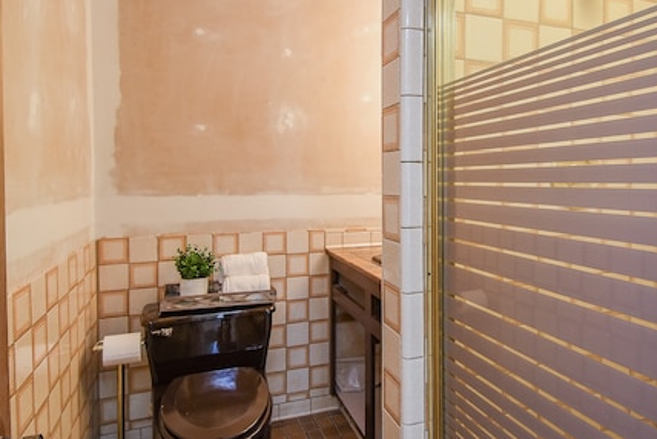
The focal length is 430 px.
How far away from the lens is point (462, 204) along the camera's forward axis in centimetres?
91

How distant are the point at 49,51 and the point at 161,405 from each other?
130 cm

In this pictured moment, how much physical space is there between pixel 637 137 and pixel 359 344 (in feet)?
6.79

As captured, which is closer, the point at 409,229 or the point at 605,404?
the point at 605,404

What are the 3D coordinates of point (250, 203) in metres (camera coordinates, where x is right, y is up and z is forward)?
(-0.39, 0.09, 2.25)

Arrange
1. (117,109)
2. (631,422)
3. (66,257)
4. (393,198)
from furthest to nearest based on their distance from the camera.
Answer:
1. (117,109)
2. (66,257)
3. (393,198)
4. (631,422)

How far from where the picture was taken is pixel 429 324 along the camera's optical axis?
1017 millimetres

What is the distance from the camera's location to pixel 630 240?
0.57m

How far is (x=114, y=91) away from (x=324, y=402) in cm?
190

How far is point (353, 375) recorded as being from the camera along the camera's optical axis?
96.1 inches

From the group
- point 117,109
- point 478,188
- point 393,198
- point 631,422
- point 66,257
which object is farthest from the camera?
point 117,109

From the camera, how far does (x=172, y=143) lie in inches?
83.4

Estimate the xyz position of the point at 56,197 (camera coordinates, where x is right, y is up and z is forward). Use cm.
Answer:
(-93, 8, 155)

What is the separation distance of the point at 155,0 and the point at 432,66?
166 centimetres

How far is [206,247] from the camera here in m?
2.20

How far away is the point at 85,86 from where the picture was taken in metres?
1.91

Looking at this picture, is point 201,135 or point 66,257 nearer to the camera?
point 66,257

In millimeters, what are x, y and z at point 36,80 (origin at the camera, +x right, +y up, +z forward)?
(-891, 429, 1360)

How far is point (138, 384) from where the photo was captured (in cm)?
218

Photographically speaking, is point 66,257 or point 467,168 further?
point 66,257

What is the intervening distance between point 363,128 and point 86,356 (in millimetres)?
1684

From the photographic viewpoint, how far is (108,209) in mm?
2080

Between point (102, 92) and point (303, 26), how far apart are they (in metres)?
1.02
